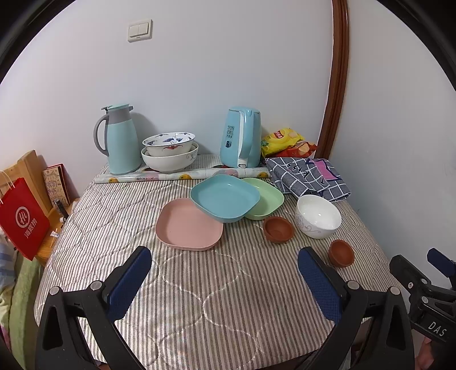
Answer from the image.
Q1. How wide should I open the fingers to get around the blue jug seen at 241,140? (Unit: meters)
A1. 0.129m

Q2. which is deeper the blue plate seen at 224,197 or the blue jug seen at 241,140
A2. The blue jug

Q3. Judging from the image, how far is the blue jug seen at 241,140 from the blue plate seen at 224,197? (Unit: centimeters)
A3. 20.8cm

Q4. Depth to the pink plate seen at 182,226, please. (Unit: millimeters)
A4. 382mm

